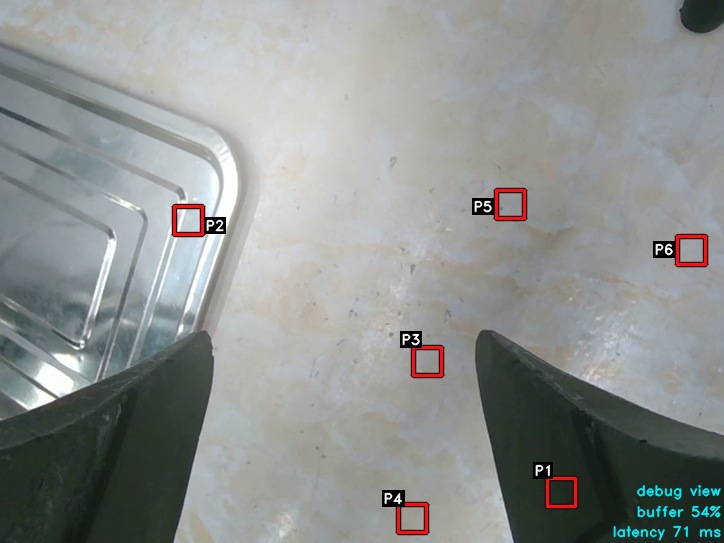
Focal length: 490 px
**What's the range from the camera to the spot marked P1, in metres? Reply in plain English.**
The distance between the camera and the spot marked P1 comes out to 0.089 metres.

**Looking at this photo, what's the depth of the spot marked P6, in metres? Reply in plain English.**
From the viewpoint of this photo, the spot marked P6 is 0.214 metres away.

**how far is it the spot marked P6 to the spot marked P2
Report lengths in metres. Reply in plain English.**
Taking depth into account, the spot marked P6 and the spot marked P2 are 0.266 metres apart.

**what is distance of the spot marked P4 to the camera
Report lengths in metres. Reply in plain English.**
The camera sees the spot marked P4 at a depth of 0.261 metres.

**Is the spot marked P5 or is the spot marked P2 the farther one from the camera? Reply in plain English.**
Looking at the spot marked P5 and the spot marked P2, the one further back is the spot marked P2.

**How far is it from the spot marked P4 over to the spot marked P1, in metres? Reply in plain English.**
A straight line from the spot marked P4 to the spot marked P1 would be 0.195 metres long.

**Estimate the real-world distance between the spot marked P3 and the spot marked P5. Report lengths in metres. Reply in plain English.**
From the spot marked P3 to the spot marked P5 it is 0.090 metres.

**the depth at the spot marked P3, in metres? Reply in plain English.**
Relative to the camera, the spot marked P3 sits at a depth of 0.256 metres.

